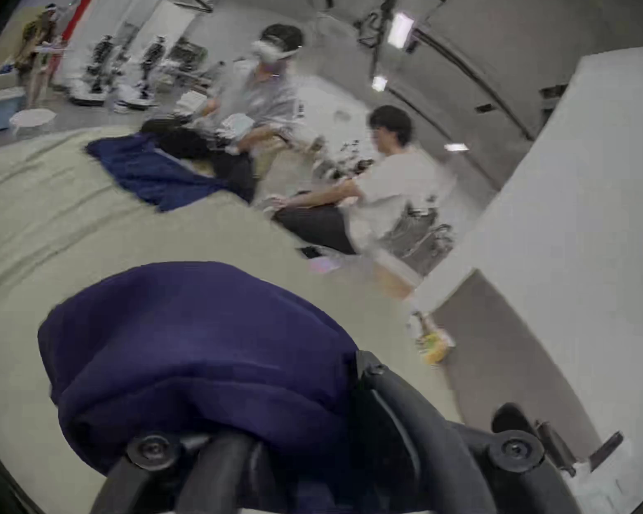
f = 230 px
Q: Depth estimate for pixel [515, 287], please. Use centimetres. Format: JSON
A: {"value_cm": 80.0}
Q: I wonder if pixel [214, 156] is further away from the camera than pixel [344, 88]. Format: JSON
A: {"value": false}
Q: Which is closest to the camera between pixel [507, 207] and pixel [420, 133]? Format: JSON
A: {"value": "pixel [507, 207]"}
Q: Let me check the distance from pixel [389, 112] to pixel [344, 88]. Use centimetres. Format: JSON
A: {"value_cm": 802.9}
Q: What's the depth to pixel [305, 58], in centimetres? Format: JSON
A: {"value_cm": 643.2}
Q: Where along the depth axis is pixel [389, 112], counting from the camera, in centimetres? Format: JSON
A: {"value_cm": 101.4}
